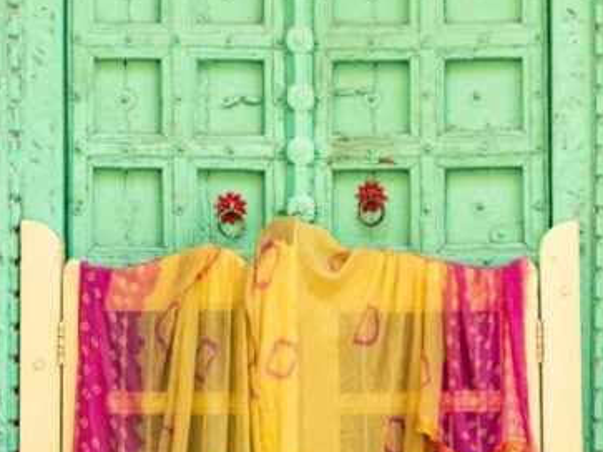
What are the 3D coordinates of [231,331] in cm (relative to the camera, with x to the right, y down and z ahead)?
(-24, 36, 511)

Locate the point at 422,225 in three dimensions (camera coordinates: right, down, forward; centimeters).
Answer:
(42, 0, 530)

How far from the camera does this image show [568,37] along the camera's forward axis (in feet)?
17.4

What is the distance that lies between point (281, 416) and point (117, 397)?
1.91 ft

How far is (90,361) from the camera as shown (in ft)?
16.8

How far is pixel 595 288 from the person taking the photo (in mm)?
5248

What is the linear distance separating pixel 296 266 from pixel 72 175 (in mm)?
890

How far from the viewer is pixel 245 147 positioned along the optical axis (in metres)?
5.34

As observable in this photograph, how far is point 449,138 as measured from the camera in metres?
5.34

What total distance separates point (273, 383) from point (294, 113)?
0.98m

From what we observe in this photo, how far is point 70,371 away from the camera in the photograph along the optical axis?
5191 mm

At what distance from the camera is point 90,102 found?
17.5ft

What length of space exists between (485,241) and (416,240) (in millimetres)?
250

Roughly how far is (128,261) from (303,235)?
25.6 inches

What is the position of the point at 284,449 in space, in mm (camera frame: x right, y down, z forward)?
(-55, 734, 4968)

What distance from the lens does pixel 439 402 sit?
5.09 metres

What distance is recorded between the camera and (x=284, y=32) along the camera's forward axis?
536cm

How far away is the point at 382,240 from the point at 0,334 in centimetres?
137
